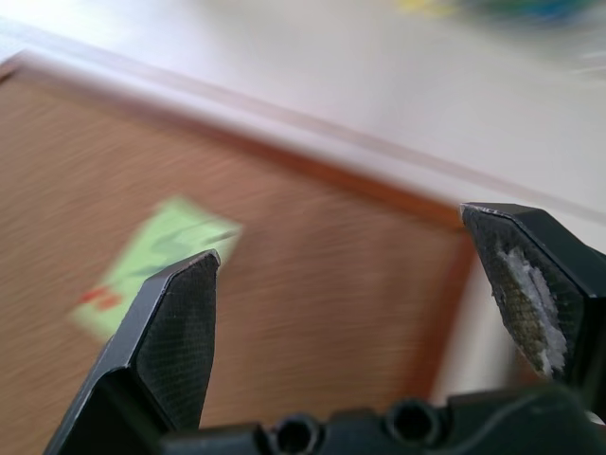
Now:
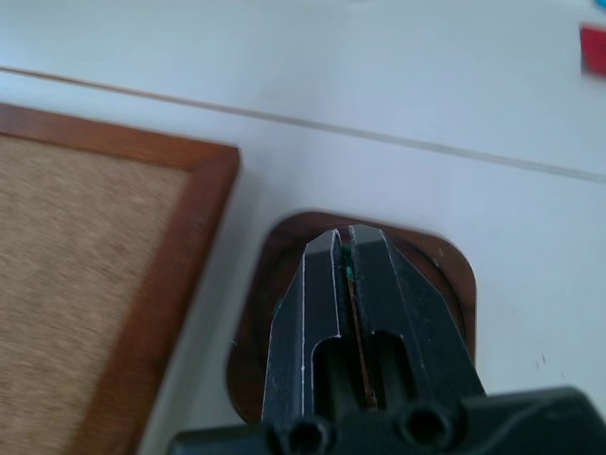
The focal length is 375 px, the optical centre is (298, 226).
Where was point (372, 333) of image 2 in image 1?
on the gripper
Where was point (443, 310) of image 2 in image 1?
on the gripper
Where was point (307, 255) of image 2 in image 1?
on the gripper
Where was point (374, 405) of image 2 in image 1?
on the gripper
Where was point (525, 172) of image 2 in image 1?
out of view
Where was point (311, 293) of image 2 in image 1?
on the gripper
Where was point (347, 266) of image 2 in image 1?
on the gripper
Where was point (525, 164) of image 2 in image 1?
out of view
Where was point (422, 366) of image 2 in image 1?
on the gripper
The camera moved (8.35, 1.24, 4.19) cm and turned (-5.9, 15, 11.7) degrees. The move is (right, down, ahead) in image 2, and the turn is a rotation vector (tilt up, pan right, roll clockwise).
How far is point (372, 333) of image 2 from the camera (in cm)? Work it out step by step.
Same point in image 1: it moves with the camera, so can't triangulate
Depth: about 6.2 cm
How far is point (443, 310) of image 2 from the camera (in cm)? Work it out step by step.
Same point in image 1: it moves with the camera, so can't triangulate
Depth: about 6.5 cm
